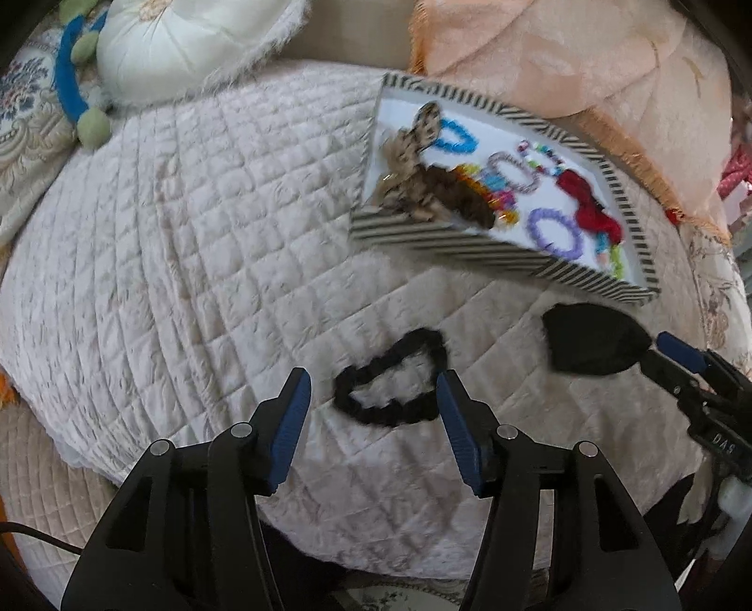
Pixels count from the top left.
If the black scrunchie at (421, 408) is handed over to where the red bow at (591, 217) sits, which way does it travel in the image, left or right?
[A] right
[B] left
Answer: A
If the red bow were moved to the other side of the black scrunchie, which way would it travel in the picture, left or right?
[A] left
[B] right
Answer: A
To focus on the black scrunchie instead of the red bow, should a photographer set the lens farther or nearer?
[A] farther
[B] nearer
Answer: B
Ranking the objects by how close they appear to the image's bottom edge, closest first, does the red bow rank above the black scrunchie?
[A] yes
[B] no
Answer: B
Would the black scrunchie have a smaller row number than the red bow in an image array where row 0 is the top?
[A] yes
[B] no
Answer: B
